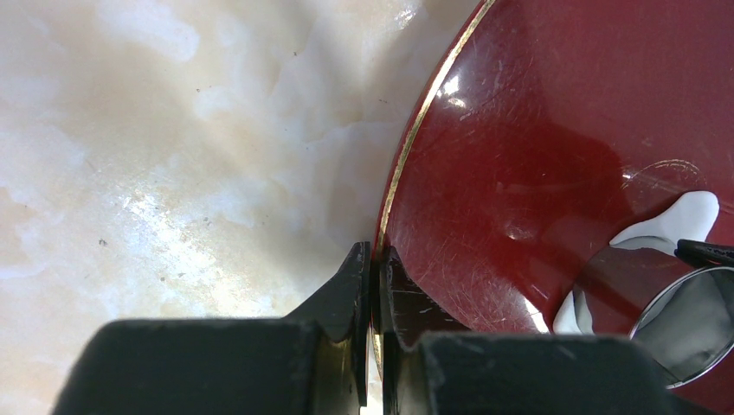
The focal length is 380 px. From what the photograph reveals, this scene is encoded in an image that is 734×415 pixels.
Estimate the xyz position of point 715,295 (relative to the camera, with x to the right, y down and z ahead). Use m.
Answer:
(0.159, 0.041, 0.172)

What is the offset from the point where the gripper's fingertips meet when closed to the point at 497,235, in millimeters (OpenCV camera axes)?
(54, -7, 13)

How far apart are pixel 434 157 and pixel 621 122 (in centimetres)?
8.6

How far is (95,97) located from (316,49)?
67 mm

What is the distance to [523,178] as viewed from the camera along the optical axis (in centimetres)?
15.6

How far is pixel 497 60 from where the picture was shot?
0.440 ft

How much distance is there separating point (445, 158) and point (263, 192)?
0.224 feet

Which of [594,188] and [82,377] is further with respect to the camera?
[594,188]

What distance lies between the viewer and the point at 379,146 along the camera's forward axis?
0.137 meters

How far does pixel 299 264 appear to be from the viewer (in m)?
0.146

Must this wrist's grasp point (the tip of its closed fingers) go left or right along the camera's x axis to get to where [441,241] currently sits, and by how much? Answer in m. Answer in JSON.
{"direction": "right", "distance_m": 0.028}

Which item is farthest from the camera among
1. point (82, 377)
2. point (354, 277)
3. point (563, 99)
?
point (563, 99)

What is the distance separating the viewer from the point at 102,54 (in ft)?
0.345

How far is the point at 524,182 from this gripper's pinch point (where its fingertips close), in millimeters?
71

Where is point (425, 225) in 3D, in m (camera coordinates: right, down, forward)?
(0.021, 0.007, 0.150)

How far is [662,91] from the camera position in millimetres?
157

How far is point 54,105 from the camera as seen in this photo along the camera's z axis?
0.350 feet

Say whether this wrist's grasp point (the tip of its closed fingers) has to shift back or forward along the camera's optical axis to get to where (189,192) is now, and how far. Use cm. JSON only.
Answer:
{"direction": "back", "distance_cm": 2.4}

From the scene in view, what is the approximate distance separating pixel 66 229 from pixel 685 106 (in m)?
0.246

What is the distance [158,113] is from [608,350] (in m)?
0.126

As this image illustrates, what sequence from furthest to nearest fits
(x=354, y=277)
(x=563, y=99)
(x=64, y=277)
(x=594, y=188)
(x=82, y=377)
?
(x=594, y=188)
(x=563, y=99)
(x=64, y=277)
(x=354, y=277)
(x=82, y=377)

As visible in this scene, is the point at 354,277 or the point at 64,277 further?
the point at 64,277

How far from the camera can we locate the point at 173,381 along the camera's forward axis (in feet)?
0.101

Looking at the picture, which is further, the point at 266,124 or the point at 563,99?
the point at 563,99

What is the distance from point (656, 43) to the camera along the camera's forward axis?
148mm

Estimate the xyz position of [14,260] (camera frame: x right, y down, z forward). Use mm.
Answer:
(-116, 17, 119)

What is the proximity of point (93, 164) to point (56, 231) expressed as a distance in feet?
0.086
